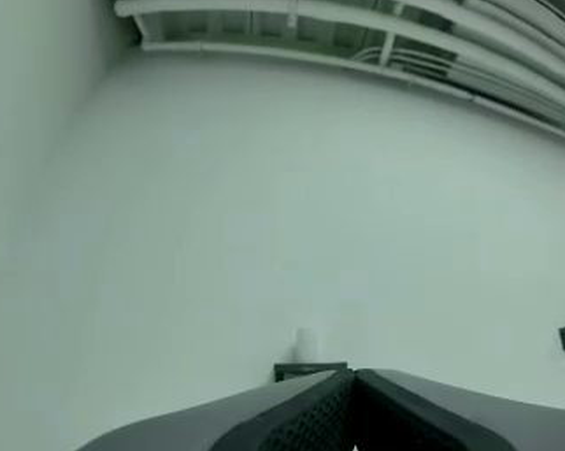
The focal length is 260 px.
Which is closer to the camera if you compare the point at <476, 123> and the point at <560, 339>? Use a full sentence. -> From the camera's viewpoint, the closer of the point at <476, 123> and the point at <560, 339> is the point at <560, 339>.
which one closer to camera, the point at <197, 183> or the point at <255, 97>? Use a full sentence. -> Between the point at <255, 97> and the point at <197, 183>, the nearer to the camera turns out to be the point at <197, 183>.
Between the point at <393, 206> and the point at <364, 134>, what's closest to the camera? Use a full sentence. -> Between the point at <393, 206> and the point at <364, 134>, the one closer to the camera is the point at <393, 206>.
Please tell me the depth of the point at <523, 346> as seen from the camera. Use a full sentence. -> The point at <523, 346> sits 0.659 m from the camera.
